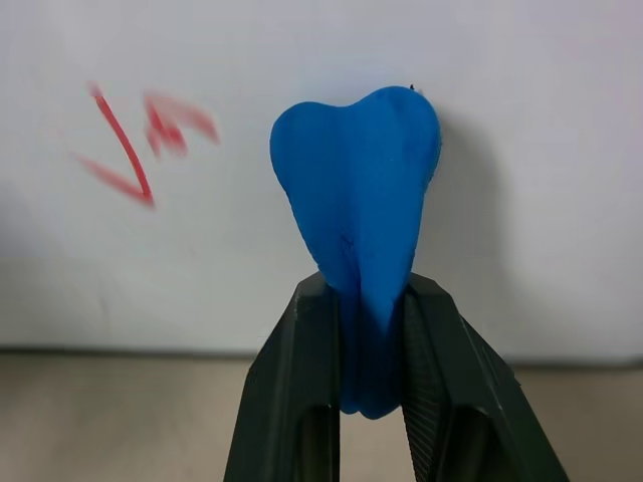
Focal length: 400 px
Question: What's the distance from my viewpoint to pixel column 374, row 185, in inches? Use a full sentence.
Answer: The z-distance from the camera to pixel column 374, row 185 is 3.4 inches.

Question: Give me the range from the camera to pixel column 531, row 106. Measure in inches. Use a full sentence.
Answer: From the viewpoint of this photo, pixel column 531, row 106 is 3.9 inches away.

Question: Find the depth of the blue eraser seen at column 356, row 216. Measure in inches. Use a full sentence.
Answer: The camera sees the blue eraser seen at column 356, row 216 at a depth of 3.4 inches.

